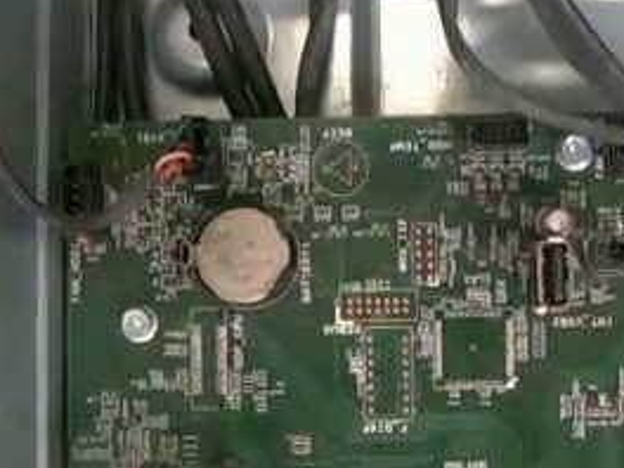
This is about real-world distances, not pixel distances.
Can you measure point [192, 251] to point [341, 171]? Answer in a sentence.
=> I get 3.6 centimeters.
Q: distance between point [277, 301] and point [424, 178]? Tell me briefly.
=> 4.1 centimeters or so.
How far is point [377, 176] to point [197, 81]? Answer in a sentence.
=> I get 5.3 centimeters.
